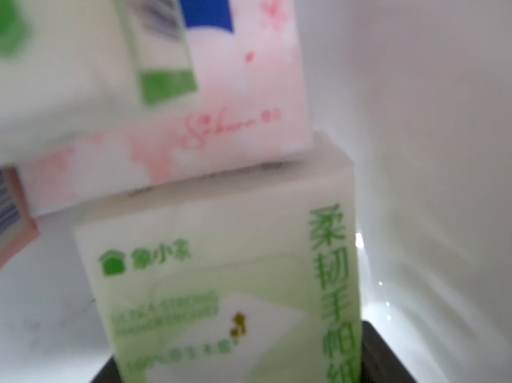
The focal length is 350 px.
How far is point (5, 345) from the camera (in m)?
0.096
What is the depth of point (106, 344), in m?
0.100
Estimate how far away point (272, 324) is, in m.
0.066
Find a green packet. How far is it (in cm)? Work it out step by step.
Location: (222, 257)
Edges: (97, 306), (358, 293)
Size in the image = √((358 − 97)² + (306 − 293)²) = 261 px
Physical size ≈ 4.9 cm
Depth = focal length × physical size ÷ size in the image = 350 × 4.9 ÷ 261 = 6.6 cm
